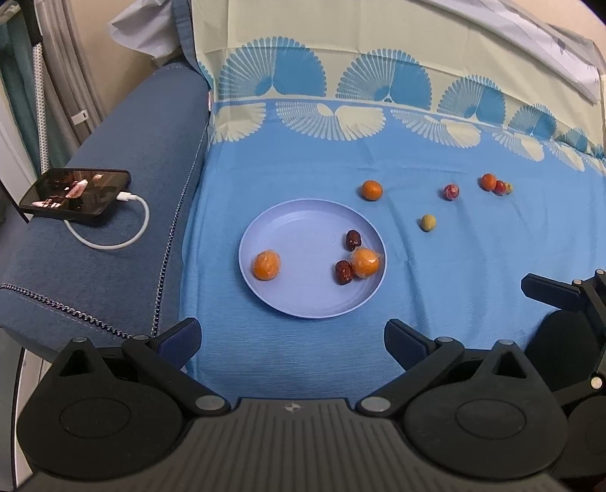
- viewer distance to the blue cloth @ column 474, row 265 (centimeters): 38.7
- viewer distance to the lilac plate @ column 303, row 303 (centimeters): 35.5
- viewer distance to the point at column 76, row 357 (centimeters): 7.1
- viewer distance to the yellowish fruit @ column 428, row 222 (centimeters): 42.3
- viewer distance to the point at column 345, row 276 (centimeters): 36.2
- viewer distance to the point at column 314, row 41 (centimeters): 53.9
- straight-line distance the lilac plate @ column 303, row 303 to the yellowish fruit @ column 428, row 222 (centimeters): 24.7
